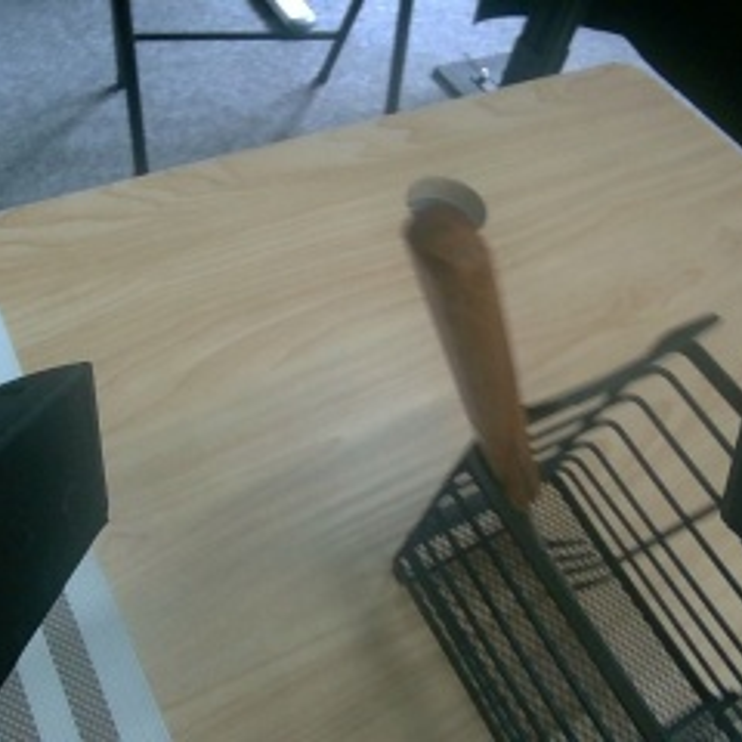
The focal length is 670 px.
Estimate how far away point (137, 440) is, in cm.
28.7
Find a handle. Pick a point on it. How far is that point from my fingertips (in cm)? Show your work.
Where the fingertips would meet: pixel (409, 416), depth ≈ 11.4 cm
Handle: pixel (471, 347), depth ≈ 11.8 cm
Ahead = object depth - fingertip depth = 11.8 - 11.4 = 0.4 cm
Right of the fingertips ≈ 1.1 cm
Down from the fingertips ≈ -1.2 cm
Straight-line distance = sqrt(ahead^2 + right^2 + down^2) = sqrt(0.4^2 + 1.1^2 + (-1.2)^2) = 1.7 cm
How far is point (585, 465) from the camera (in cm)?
31.4
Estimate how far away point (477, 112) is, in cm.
45.6
